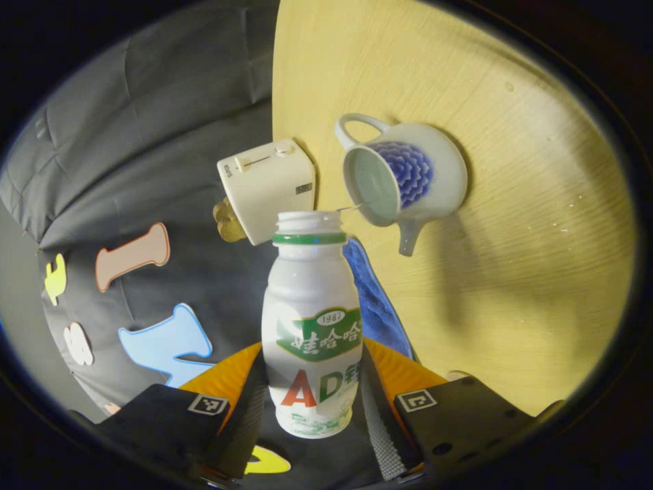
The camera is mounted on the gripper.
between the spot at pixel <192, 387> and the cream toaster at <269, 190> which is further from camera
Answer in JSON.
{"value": "cream toaster at <269, 190>"}

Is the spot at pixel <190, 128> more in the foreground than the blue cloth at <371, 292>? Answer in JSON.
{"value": false}

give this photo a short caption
gripper holding a white drink bottle

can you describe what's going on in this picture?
a gripper with orange and black jaws is holding a white plastic bottle with a green and white label. behind it are a small cream toaster and a pale teapot with a blue flower design on a light wood surface. to the left, colorful letter-like cutouts are spread over dark fabric.

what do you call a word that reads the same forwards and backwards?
it's called a palindrome, like 'level'.

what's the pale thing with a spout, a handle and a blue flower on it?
a teapot

